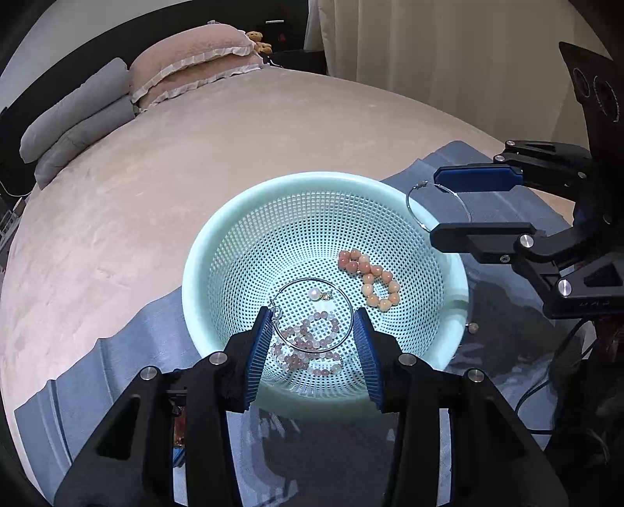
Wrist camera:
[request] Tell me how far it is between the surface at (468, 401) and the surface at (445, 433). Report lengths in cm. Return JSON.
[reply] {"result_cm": 16.4}
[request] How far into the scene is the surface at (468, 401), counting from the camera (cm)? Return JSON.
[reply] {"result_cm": 5.2}
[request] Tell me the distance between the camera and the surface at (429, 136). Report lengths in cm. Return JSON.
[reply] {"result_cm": 43.5}
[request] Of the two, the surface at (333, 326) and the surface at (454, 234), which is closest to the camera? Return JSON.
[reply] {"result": "surface at (454, 234)"}
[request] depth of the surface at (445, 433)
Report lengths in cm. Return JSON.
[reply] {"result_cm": 14.4}
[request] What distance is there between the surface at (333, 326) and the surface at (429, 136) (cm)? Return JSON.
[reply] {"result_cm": 46.3}
